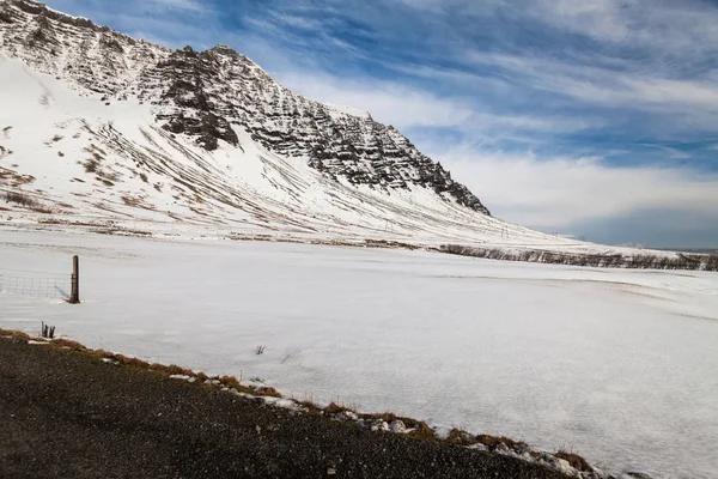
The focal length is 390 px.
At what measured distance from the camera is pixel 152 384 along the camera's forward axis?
9.45 meters

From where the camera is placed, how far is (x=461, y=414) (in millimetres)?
9609

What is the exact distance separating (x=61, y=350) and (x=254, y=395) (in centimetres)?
630

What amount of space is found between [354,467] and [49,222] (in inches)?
2926

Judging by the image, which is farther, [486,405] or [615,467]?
[486,405]

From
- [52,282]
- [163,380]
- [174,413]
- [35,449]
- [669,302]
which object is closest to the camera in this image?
[35,449]

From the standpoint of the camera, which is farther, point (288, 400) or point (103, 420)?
point (288, 400)

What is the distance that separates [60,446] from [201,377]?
360 centimetres

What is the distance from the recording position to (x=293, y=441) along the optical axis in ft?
24.4

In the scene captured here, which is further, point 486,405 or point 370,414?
point 486,405

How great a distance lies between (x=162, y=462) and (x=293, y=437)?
7.49 feet

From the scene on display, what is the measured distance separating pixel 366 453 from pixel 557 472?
338cm

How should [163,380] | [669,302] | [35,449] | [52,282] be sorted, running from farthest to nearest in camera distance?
[669,302], [52,282], [163,380], [35,449]

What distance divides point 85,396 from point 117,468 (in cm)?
304

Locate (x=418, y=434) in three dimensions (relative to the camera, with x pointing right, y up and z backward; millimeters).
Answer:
(1215, -3987, -7965)

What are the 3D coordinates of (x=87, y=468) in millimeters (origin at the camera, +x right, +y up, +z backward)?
(-4366, -3692, -6258)

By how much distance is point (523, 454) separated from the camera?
7352 millimetres

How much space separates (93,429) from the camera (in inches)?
288

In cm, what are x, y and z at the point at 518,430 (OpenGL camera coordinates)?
(369, -441, -897)

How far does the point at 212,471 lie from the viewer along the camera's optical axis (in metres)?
6.46

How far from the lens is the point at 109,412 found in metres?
7.95

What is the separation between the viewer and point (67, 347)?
11.5m

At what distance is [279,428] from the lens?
7871 millimetres
